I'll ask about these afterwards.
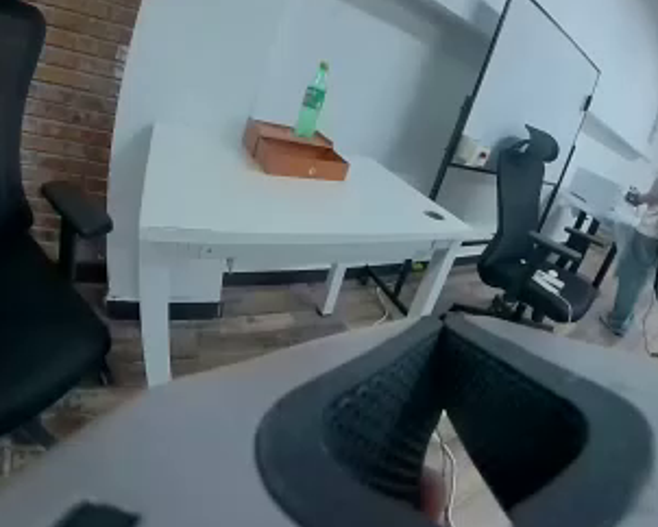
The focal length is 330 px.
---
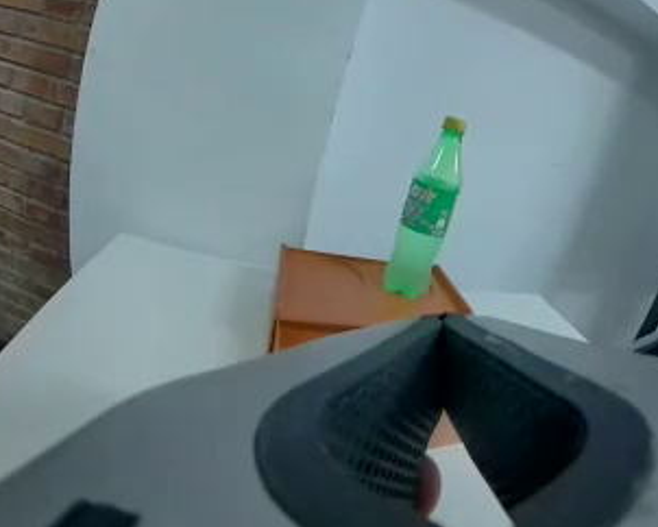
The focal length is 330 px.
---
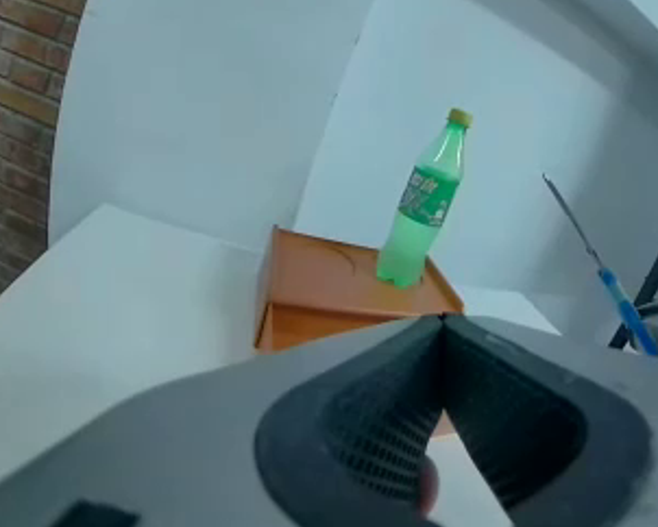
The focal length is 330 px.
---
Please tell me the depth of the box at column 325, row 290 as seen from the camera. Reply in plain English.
The depth is 1.3 feet.
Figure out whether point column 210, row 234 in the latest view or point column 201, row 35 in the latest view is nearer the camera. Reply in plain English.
Point column 201, row 35 in the latest view is the nearer one.
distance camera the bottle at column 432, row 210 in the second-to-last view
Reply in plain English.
The camera is 1.2 feet from the bottle at column 432, row 210 in the second-to-last view.
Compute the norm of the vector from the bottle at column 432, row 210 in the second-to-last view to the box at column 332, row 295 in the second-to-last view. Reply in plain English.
It comes to 0.5 feet.
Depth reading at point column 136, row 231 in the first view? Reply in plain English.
Around 3.6 feet.
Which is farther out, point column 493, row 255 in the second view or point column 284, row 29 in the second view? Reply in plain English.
Point column 493, row 255 in the second view is the farther one.
